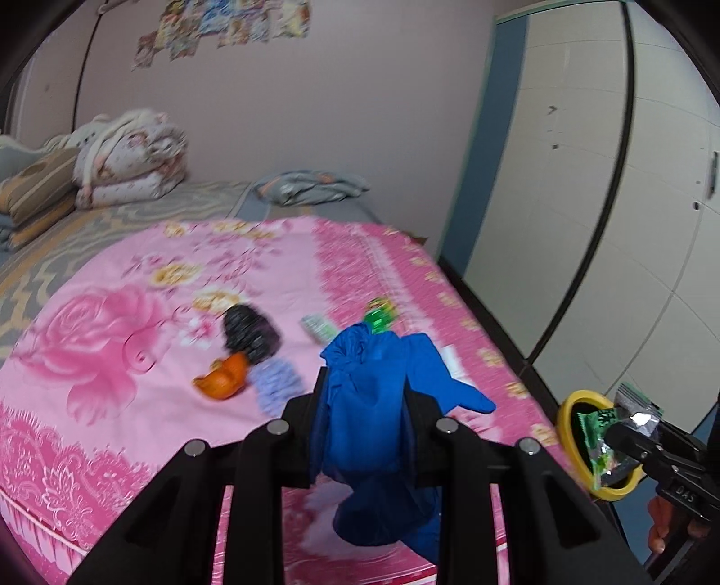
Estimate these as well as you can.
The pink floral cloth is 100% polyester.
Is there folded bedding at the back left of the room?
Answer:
Yes, there is.
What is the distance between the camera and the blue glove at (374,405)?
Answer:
Approx. 9 centimetres
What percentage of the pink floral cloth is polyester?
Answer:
The pink floral cloth is 100% polyester.
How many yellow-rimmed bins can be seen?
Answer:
There is one yellow-rimmed bin.
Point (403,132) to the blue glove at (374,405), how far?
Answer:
Approx. 178 centimetres
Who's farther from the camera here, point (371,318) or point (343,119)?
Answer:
Point (343,119)
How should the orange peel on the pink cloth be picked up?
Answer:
Grip it gently so it doesn't tear.
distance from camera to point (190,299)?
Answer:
Approx. 40 centimetres
